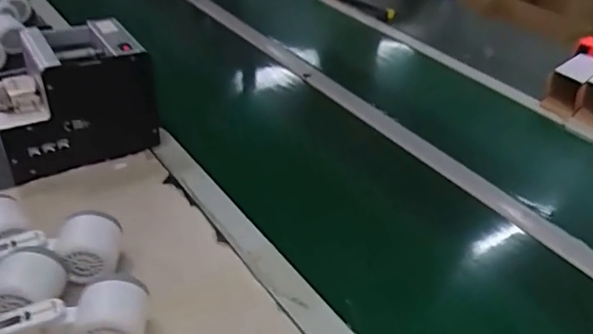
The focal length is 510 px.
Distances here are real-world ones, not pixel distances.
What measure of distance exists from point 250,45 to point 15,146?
665 millimetres

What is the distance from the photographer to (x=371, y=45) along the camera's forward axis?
1.65m

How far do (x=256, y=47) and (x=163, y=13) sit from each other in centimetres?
38.9

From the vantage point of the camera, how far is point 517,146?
106.0 cm

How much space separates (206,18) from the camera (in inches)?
48.26

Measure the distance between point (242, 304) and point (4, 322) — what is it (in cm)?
20.2

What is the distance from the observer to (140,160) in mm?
677

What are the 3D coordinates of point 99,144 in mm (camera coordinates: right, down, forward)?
(-241, -27, 642)

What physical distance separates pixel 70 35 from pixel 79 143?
5.09 inches

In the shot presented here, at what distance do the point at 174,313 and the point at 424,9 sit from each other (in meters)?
1.20

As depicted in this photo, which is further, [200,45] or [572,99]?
[200,45]

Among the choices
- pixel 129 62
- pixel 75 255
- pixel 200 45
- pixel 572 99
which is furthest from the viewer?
pixel 200 45

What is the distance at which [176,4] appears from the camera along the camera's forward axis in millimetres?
1310

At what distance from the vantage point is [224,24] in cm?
118.4

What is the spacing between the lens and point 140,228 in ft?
1.92

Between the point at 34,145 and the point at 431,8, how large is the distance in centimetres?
116.4

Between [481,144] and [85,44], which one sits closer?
[85,44]

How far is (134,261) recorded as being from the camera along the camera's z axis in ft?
1.86

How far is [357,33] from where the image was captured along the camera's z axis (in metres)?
1.57

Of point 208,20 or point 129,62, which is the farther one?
point 208,20

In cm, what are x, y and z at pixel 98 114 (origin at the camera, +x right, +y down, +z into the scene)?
(-23.4, -6.3, 62.1)

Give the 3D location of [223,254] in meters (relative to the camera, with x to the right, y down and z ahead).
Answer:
(-0.079, 0.095, 0.563)

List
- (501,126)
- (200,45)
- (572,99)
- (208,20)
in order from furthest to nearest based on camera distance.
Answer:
(200,45)
(208,20)
(501,126)
(572,99)
